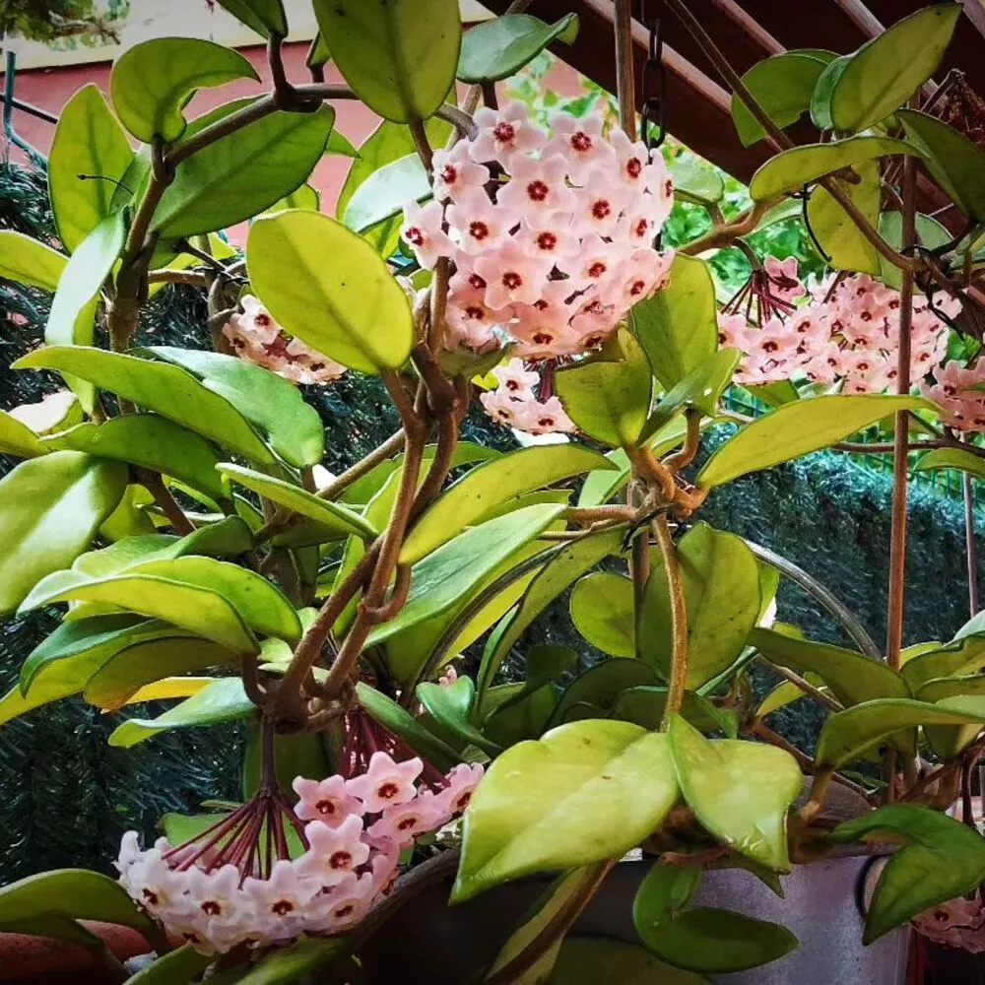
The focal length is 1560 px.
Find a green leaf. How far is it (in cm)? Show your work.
Location: (157, 392)
Endpoints: (29, 353), (273, 457)
Size in the image = sqrt((273 - 29)**2 + (457 - 353)**2) = 265 px
Actual size ~ 6.9 cm
Depth = focal length * actual size / size in the image = 1560 * 6.9 / 265 = 40.6 cm
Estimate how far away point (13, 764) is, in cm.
57.7
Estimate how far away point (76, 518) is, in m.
0.400
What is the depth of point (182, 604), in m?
0.361
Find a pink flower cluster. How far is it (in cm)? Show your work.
Location: (299, 885)
Endpoints: (149, 911), (480, 778)
Size in the image = sqrt((480 - 149)**2 + (911 - 778)**2) = 357 px
Actual size ~ 8.7 cm
Depth = focal length * actual size / size in the image = 1560 * 8.7 / 357 = 38.0 cm
